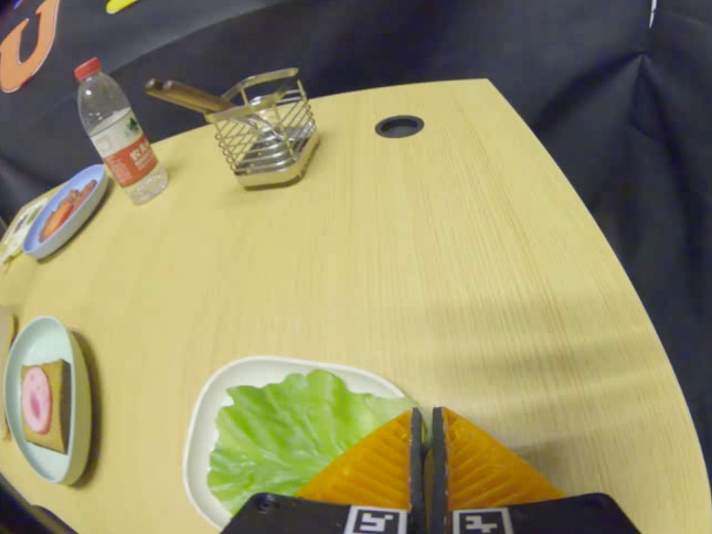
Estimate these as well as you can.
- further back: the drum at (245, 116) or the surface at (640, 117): no drum in this image
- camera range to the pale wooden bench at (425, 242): 24 cm
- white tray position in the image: (201, 430)
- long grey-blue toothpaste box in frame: no
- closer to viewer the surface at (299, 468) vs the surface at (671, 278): the surface at (299, 468)
